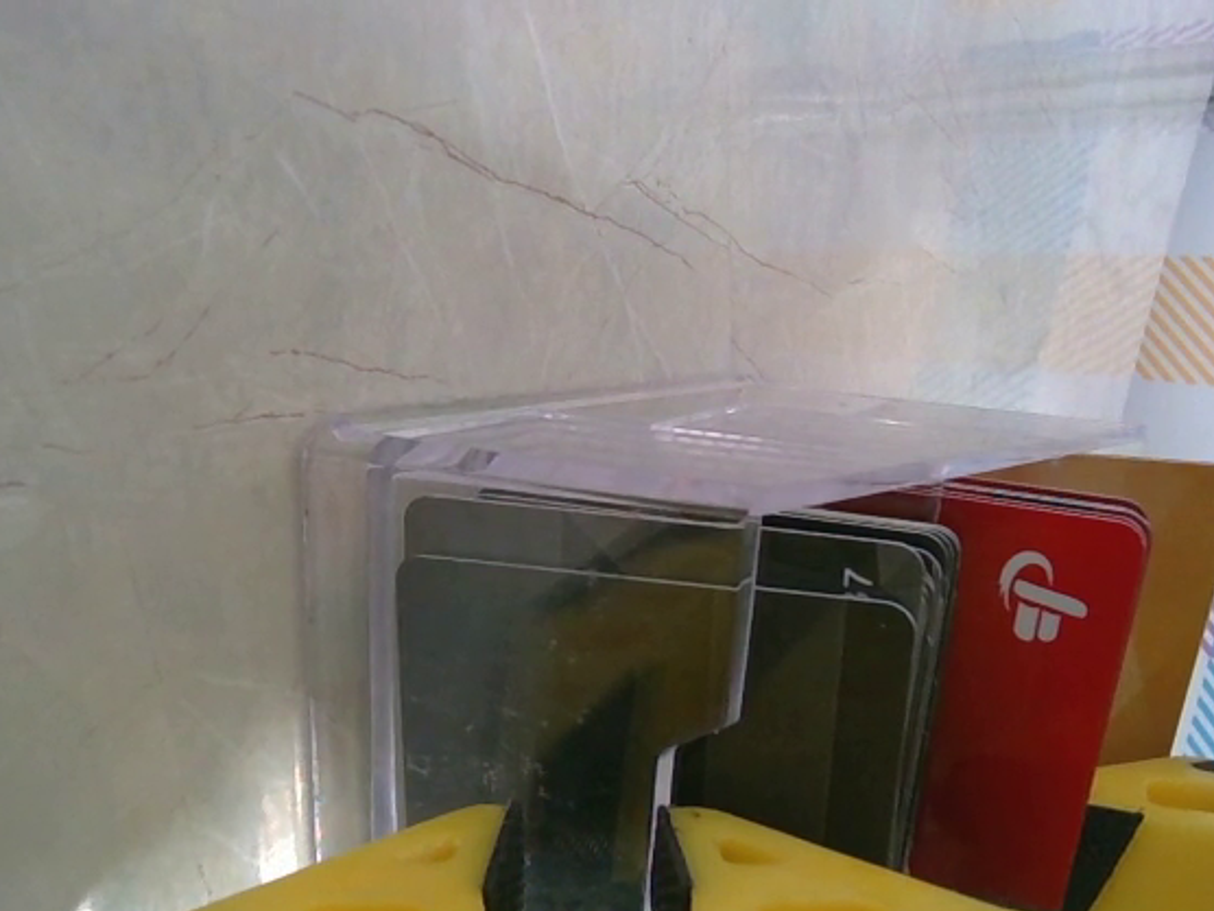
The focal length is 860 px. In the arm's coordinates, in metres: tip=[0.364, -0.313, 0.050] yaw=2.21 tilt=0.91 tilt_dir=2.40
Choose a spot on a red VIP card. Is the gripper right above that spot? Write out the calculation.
Red VIP card: at (1051, 569)
Where the gripper would land: (584, 850)
Gap right in the image ≈ 0.050 m
Gap up in the image ≈ 0.025 m
Image right, in the arm's axes = (cos(yaw), sin(yaw)) = (cos(2.21), sin(2.21)) = (-0.597, 0.803)
Image up, in the arm's axes = (-sin(yaw), cos(yaw)) = (-0.803, -0.597)
Move = gap right × image right + gap up × image up = 0.050 × (-0.597, 0.803) + 0.025 × (-0.803, -0.597) = (-0.050, 0.025) m
New position = tip + move = (0.364, -0.313) + (-0.050, 0.025) = (0.314, -0.288) m
Length of the move = √((-0.050)² + 0.025²) = 0.056 m
Lined up (within 0.02 m)? 0.056 ≥ 0.02, so no
